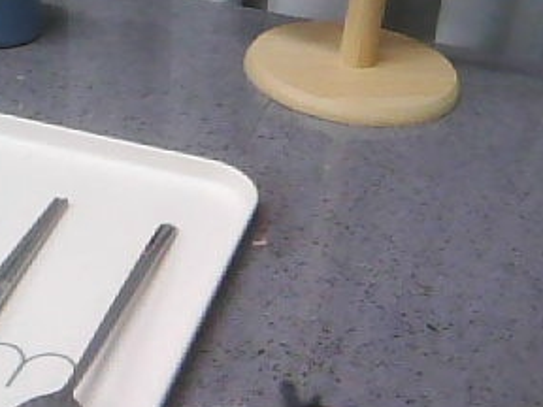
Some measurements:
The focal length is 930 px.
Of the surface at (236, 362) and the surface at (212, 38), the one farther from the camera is the surface at (212, 38).
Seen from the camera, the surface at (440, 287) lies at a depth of 0.446 m.
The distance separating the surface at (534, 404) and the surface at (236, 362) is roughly 0.124 m.
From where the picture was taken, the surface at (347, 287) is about 0.438 m away.
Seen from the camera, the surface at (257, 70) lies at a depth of 0.614 m.
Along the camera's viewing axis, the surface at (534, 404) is 0.384 m out.
